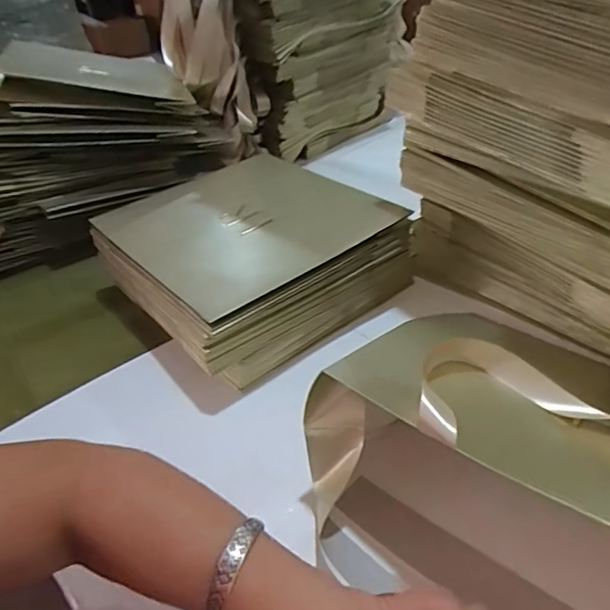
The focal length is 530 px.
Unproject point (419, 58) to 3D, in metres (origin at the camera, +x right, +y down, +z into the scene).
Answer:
(0.123, -0.266, 0.569)

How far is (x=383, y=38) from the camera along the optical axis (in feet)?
3.515

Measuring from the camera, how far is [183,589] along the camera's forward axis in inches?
12.37

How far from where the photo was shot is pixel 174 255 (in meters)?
0.626

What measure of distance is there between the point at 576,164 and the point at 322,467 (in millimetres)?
333

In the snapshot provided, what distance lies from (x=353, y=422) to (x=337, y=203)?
337 mm

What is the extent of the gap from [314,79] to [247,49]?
0.138 m

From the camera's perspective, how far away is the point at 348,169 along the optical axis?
42.97 inches

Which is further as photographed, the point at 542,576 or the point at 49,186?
the point at 49,186

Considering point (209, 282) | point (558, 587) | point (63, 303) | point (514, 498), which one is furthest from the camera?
point (63, 303)

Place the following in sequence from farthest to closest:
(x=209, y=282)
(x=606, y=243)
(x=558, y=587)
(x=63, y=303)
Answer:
(x=63, y=303), (x=209, y=282), (x=606, y=243), (x=558, y=587)

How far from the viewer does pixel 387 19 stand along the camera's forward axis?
1057 millimetres

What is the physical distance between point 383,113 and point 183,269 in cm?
79.4

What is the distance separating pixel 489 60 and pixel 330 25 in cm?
55.0

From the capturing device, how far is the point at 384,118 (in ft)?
4.024

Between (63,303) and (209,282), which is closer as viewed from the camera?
(209,282)

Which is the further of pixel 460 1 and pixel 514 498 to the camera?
pixel 460 1

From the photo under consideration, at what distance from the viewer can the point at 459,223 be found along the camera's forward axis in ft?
2.169

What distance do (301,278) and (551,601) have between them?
13.72 inches

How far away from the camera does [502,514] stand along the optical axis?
425 mm

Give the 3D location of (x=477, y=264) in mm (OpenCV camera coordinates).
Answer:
(218, -51, 666)

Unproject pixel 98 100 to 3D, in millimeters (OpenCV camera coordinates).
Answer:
(-301, -298, 769)

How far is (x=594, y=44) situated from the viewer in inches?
17.24
